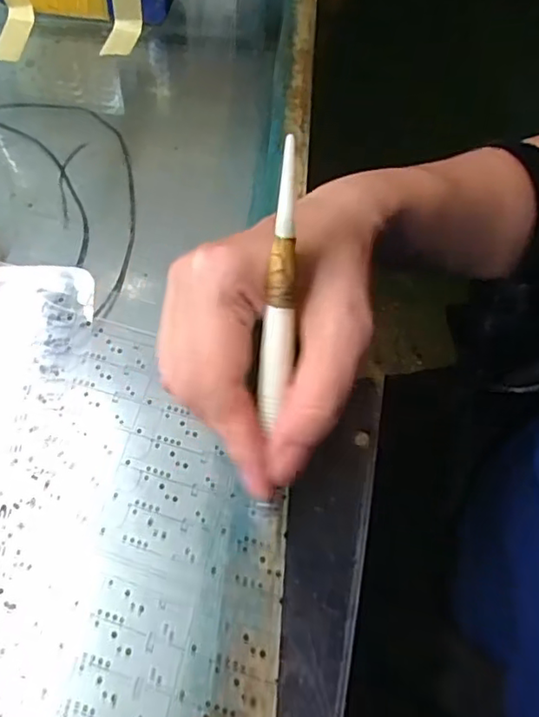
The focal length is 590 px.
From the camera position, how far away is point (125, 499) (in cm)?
24.1

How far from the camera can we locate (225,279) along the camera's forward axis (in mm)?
209

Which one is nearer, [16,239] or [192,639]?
[192,639]

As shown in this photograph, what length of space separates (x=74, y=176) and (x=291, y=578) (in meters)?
0.42

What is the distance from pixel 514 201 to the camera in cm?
28.9

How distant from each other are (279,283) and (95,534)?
11.7cm

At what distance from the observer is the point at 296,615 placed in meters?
0.23

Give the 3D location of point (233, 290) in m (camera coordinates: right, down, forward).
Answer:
(-0.013, -0.026, 0.209)

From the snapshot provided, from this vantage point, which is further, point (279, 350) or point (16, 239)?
point (16, 239)

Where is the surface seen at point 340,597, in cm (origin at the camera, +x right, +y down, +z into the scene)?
(2.2, 7.6, 22.8)

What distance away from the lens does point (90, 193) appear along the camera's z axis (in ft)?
1.70

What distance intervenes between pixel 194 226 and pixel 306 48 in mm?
212

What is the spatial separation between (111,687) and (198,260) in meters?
0.14

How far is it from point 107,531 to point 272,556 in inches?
2.44

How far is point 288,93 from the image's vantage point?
13.75 inches

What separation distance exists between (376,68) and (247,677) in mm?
1739

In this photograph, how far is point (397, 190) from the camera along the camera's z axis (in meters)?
0.27

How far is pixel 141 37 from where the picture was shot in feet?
1.20

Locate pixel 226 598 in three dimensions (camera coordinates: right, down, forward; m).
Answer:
(-0.017, 0.080, 0.232)

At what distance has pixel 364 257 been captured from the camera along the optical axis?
0.767 ft
